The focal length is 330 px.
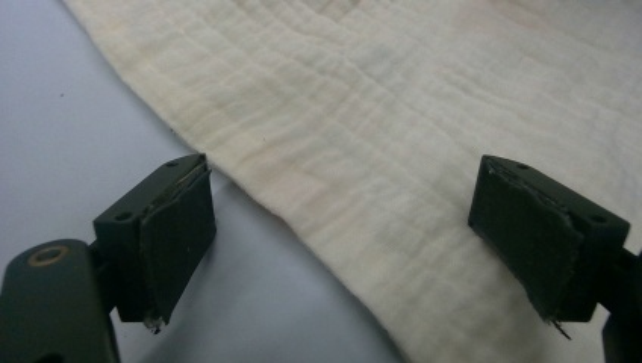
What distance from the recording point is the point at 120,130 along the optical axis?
117 millimetres

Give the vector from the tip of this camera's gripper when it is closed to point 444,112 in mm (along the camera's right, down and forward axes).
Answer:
(36, -27, 9)

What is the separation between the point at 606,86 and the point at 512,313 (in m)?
0.105

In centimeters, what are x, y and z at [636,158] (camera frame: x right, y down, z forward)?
(11.0, -0.8, 11.4)

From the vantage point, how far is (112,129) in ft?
0.383

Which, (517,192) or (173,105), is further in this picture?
(173,105)

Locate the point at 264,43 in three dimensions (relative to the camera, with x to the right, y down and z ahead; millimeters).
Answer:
(-24, -57, 135)

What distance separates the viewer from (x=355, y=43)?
0.135 meters

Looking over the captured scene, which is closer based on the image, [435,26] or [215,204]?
[215,204]

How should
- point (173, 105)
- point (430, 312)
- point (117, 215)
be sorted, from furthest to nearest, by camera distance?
point (173, 105)
point (430, 312)
point (117, 215)

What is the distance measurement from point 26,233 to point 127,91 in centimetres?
5.8

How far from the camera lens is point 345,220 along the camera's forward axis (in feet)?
0.339

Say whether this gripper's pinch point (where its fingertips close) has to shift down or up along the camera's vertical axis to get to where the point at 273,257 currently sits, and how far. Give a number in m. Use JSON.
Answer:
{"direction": "down", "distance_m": 0.021}

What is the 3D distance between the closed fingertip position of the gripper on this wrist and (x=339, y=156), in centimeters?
1.1

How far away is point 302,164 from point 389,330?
0.058 m

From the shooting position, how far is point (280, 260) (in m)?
0.098

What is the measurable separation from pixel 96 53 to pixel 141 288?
114 millimetres

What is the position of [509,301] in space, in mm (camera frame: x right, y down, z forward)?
(50, 32, 86)

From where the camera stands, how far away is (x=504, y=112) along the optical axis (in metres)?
0.121

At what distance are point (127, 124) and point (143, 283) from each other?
0.076m

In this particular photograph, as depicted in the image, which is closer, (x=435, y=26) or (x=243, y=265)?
(x=243, y=265)

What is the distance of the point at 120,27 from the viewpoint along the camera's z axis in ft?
0.453

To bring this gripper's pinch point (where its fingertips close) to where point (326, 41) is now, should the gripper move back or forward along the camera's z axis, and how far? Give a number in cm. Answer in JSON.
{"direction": "forward", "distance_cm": 2.4}

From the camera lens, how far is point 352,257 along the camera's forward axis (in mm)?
98

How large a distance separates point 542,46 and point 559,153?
5.3 cm

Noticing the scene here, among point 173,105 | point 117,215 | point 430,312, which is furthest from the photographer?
point 173,105

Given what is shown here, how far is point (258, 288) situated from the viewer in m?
0.095
